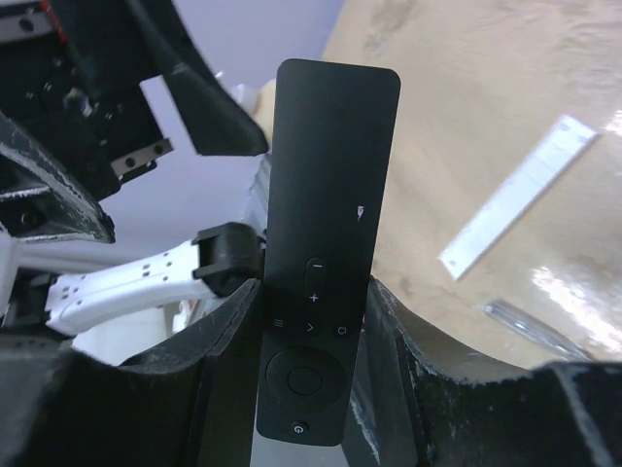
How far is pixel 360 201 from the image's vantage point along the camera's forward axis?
0.129m

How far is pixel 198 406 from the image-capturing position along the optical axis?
6.7 centimetres

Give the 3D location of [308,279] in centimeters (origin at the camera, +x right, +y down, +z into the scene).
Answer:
(-0.4, 1.5, 13.9)

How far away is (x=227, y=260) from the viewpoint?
0.439 m

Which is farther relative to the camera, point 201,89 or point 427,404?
point 201,89

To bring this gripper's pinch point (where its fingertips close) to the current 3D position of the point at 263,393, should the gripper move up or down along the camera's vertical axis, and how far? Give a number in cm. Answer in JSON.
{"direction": "down", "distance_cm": 4.5}

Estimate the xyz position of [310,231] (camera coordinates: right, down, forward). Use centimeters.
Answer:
(-0.3, -0.3, 13.3)

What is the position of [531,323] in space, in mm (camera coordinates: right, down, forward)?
(153, 60, 273)

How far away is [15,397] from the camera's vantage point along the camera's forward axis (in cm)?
3.2

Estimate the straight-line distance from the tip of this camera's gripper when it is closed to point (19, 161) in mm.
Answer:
129

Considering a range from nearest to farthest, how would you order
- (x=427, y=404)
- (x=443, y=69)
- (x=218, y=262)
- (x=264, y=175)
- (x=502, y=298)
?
(x=427, y=404)
(x=502, y=298)
(x=443, y=69)
(x=218, y=262)
(x=264, y=175)

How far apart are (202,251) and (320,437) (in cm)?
33.6

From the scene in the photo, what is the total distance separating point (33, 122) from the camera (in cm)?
18.9

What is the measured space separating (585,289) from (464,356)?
226 millimetres

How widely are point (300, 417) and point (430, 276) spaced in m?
0.234

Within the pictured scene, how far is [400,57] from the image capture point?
446mm

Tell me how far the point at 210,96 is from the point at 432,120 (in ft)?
0.837

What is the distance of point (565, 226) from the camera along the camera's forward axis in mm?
263

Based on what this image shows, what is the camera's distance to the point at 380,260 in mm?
422

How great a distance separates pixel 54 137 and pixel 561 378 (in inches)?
9.30

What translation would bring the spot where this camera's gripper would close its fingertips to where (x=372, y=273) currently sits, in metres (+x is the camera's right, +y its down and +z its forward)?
(0.062, 0.021, 0.280)

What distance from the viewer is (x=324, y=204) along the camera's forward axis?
13.0 centimetres

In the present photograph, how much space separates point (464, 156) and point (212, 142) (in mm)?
230

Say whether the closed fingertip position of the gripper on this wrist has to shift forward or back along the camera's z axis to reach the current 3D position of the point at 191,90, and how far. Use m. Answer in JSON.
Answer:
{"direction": "forward", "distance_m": 0.062}

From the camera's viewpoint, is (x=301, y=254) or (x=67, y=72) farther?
(x=67, y=72)

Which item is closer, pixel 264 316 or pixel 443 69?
pixel 264 316

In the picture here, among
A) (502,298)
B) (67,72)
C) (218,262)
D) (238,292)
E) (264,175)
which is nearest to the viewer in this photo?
(238,292)
